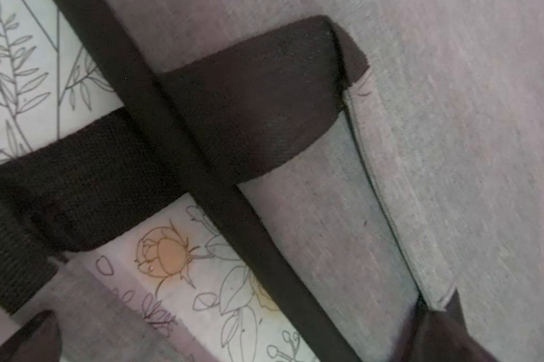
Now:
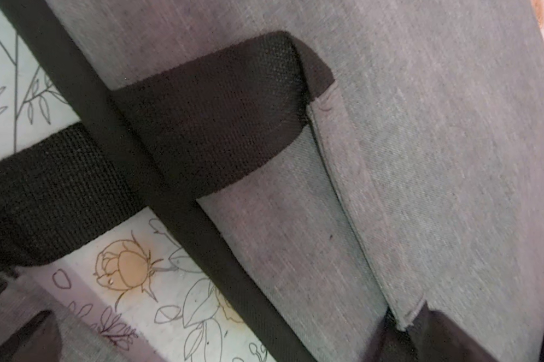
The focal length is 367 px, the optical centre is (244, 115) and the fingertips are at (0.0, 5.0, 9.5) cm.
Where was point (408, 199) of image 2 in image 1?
[437, 185]
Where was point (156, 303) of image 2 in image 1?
[194, 290]
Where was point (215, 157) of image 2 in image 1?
[257, 142]
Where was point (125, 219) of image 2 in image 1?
[164, 206]
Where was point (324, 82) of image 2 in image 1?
[360, 67]
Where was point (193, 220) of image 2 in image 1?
[234, 206]
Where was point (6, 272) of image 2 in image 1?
[56, 257]
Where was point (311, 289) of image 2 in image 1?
[347, 275]
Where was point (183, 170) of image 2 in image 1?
[226, 155]
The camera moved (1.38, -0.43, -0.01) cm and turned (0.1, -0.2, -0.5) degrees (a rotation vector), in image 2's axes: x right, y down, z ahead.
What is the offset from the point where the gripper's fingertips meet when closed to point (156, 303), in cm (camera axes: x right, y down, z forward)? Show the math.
In image 1: (194, 290)
Lens distortion: small
Corrected for the turn = (194, 290) rotated by (-0.1, 0.2, 0.5) degrees = (194, 290)
Parallax in x = 194 − 156 = 38 px
Pixels from centre = 194 − 244 = -50 px
Depth = (focal length × move right − pixels from centre × move ahead) / parallax = (367 × 1.38 − (-50) × (-0.01)) / 38 = (506.46 − 0.5) / 38 = 505.96 / 38 = 13.3 cm
Right of the camera ≈ -3.2 cm
Down from the camera ≈ 6.4 cm
Offset = (right, down, depth) − fingertips = (-3.2, 6.4, 13.3) − (0.0, 5.0, 9.5) = (-3.2, 1.4, 3.8) cm
Would closing now pinch that exact spot? no
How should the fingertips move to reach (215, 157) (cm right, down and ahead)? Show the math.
In image 1: (257, 142)
Lens distortion: small
Corrected for the turn = (257, 142) rotated by (-0.1, 0.2, 0.5) degrees = (258, 143)
Parallax in x = 258 − 215 = 43 px
Pixels from centre = 258 − 244 = 14 px
Depth = (focal length × move right − pixels from centre × move ahead) / parallax = (367 × 1.38 − 14 × (-0.01)) / 43 = (506.46 − (-0.14)) / 43 = 506.6 / 43 = 11.8 cm
Right of the camera = (x − centre x) × depth / focal length = (215 − 244) × 11.8 / 367 = -0.9 cm
Down from the camera = (y − centre y) × depth / focal length = (157 − 115) × 11.8 / 367 = 1.4 cm
Offset = (right, down, depth) − fingertips = (-0.9, 1.4, 11.8) − (0.0, 5.0, 9.5) = (-0.9, -3.6, 2.3) cm
Would closing now pinch that exact spot? no
